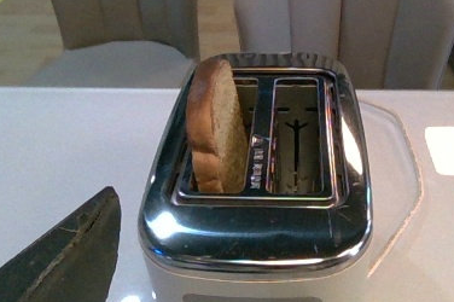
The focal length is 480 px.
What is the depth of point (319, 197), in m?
0.31
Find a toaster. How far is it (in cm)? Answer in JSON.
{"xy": [257, 269], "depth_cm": 27.0}
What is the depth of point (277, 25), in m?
1.09
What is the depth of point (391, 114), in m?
0.70
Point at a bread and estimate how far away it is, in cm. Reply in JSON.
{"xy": [217, 139], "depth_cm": 33.7}
